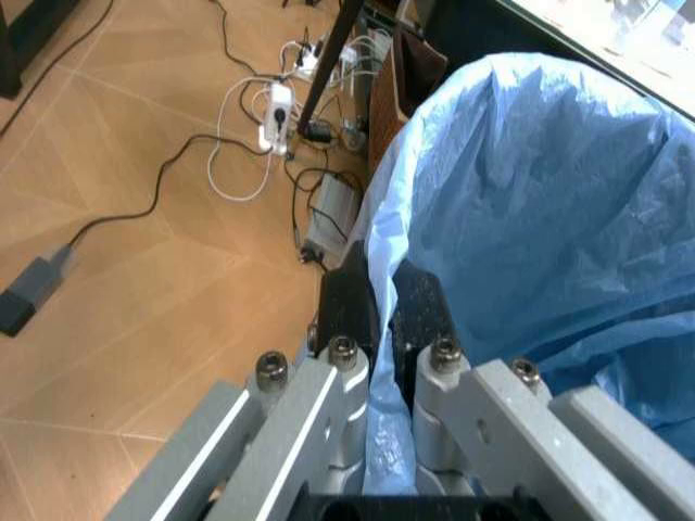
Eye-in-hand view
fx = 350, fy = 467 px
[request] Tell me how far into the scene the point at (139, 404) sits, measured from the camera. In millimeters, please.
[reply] I'd estimate 733 mm.
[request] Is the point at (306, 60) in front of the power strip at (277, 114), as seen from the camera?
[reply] No
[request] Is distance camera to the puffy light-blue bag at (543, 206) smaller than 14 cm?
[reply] No
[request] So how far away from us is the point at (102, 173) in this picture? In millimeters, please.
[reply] It's about 946 mm away.
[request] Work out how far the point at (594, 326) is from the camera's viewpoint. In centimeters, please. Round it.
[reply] It's roughly 20 cm from the lens.
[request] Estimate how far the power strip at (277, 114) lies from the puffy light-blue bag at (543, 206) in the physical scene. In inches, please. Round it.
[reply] About 43 in, straight-line.
